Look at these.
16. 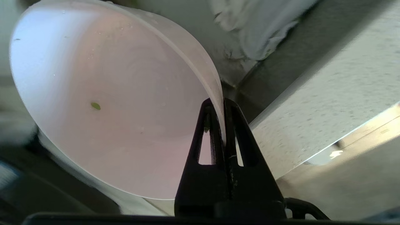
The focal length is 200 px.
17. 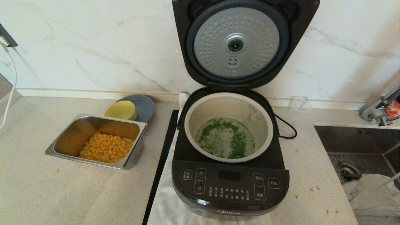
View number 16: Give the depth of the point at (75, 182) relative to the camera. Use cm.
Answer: approximately 44.5cm
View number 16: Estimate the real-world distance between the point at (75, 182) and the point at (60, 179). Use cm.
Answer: approximately 3.0cm
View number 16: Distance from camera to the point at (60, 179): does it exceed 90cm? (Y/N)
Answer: N
